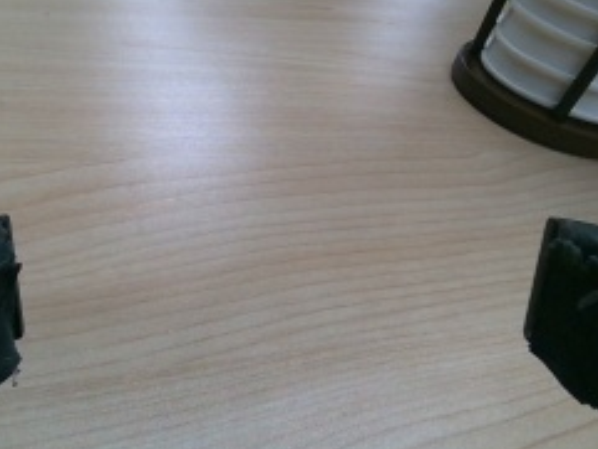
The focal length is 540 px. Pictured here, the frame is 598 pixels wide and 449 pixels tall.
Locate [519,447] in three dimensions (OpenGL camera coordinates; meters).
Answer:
(0.057, -0.059, -0.151)

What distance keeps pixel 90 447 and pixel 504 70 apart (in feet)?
0.862

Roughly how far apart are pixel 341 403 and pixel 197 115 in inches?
5.35

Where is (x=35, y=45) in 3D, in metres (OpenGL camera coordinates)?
(-0.123, 0.084, -0.237)

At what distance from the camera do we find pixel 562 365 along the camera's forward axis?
0.300 feet

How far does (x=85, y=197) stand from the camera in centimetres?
17.4

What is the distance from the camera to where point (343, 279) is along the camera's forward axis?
17.9 centimetres

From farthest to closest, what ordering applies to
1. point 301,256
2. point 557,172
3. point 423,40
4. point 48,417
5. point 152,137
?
point 423,40 > point 557,172 > point 152,137 > point 301,256 > point 48,417

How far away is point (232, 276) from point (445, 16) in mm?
310

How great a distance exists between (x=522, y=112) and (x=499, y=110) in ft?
0.035

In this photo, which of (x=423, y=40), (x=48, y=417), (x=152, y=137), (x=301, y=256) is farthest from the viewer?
(x=423, y=40)

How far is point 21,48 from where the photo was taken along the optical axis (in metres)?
0.232

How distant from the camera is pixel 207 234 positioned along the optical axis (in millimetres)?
177

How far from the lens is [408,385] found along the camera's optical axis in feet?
0.509

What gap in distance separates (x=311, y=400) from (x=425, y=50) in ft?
0.854

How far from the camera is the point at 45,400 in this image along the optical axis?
121 millimetres

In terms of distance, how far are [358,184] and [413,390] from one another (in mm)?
91

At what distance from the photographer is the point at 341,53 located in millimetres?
309

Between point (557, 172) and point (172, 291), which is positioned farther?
point (557, 172)

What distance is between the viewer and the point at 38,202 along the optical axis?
0.546 ft

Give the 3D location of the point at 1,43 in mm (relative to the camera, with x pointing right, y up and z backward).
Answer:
(-137, 84, -231)

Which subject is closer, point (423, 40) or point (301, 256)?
point (301, 256)

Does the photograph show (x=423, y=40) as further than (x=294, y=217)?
Yes
